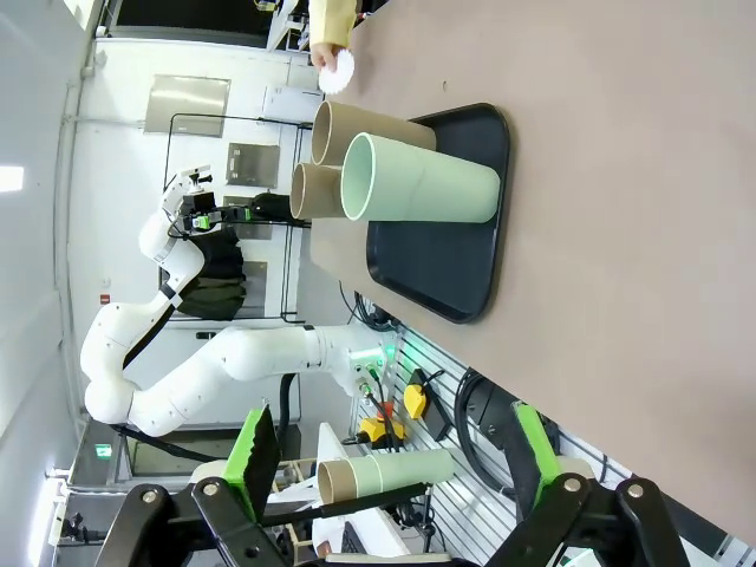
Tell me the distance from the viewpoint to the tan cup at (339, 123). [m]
about 0.490 m
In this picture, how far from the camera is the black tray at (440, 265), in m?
about 0.565 m
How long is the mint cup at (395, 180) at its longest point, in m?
about 0.171 m
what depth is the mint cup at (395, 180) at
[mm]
about 382 mm
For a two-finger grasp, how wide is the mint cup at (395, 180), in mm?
about 73 mm
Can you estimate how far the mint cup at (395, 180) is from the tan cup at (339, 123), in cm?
about 16.3 cm
